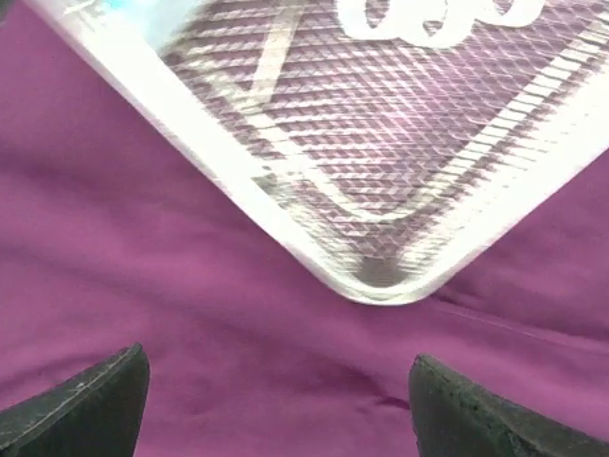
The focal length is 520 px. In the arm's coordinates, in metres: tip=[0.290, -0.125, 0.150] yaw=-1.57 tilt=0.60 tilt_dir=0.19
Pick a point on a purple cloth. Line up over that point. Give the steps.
Purple cloth: at (45, 238)
Going straight down, the gripper lands at: (312, 258)
Offset right in the picture: about -0.155 m
Offset up in the picture: about 0.007 m
Picture right, in the arm's axes = (cos(yaw), sin(yaw)) = (cos(-1.57), sin(-1.57)) = (0.001, -1.000)
Picture up, in the arm's axes = (-sin(yaw), cos(yaw)) = (1.000, 0.001)
Move = offset right * picture right + offset up * picture up = -0.155 * (0.001, -1.000) + 0.007 * (1.000, 0.001) = (0.007, 0.155) m
New position = tip + move = (0.290, -0.125) + (0.007, 0.155) = (0.297, 0.030) m
Length of the move = sqrt(0.007^2 + 0.155^2) = 0.155 m
Already lined up (within 0.02 m)? 0.155 >= 0.02, so no
